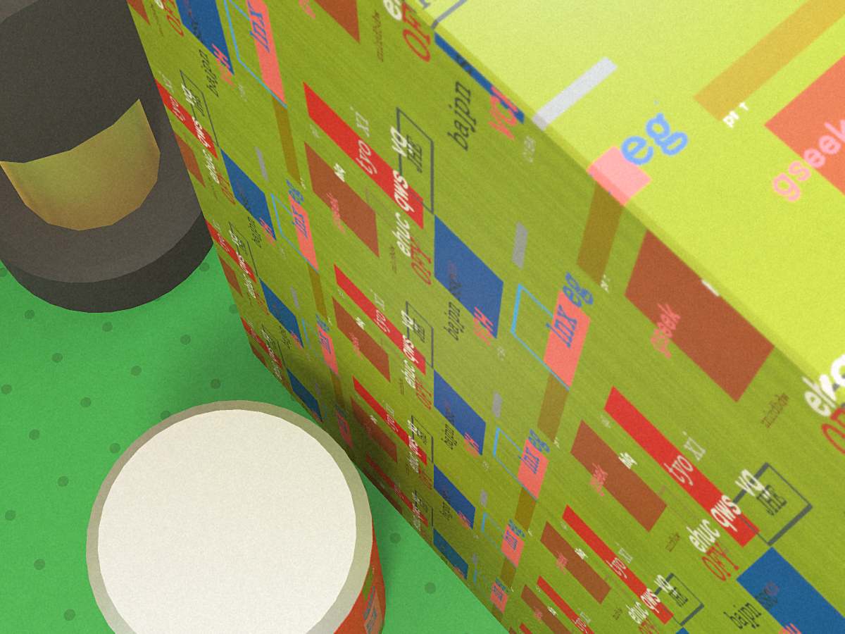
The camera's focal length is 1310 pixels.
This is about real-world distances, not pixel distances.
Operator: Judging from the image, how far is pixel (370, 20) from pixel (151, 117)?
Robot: 12.0 in
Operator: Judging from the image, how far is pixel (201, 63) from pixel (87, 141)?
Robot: 6.1 in
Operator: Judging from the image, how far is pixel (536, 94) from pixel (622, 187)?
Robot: 0.6 in
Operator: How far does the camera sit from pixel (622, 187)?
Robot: 6.0 in
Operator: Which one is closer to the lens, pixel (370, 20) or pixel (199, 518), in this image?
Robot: pixel (370, 20)
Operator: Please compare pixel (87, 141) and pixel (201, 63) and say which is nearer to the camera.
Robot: pixel (201, 63)
